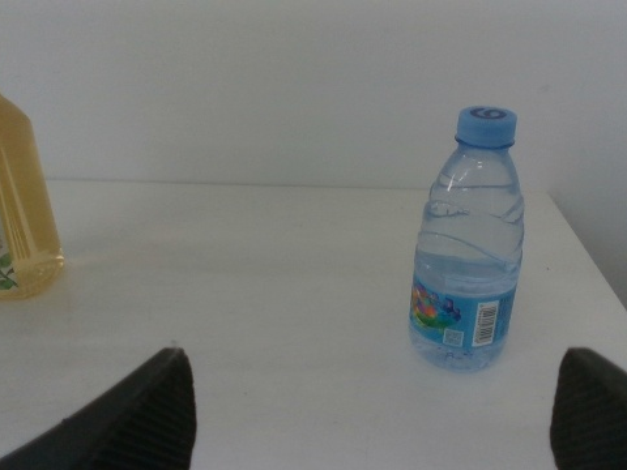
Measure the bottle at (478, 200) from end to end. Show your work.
Physical size ≈ 16.0 cm
Edges: (448, 367), (495, 109)
Apparent size = √((495 − 448)² + (367 − 109)²) = 262 px
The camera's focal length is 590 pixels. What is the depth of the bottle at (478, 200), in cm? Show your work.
Distance from the camera = focal length × physical size / apparent size = 590 × 16.0 / 262 = 36.0 cm
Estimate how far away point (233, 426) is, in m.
0.33
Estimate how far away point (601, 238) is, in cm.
67.4
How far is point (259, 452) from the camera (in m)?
0.32
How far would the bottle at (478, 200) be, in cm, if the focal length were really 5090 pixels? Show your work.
Distance from the camera = focal length × physical size / apparent size = 5090 × 16.0 / 262 = 310.8 cm
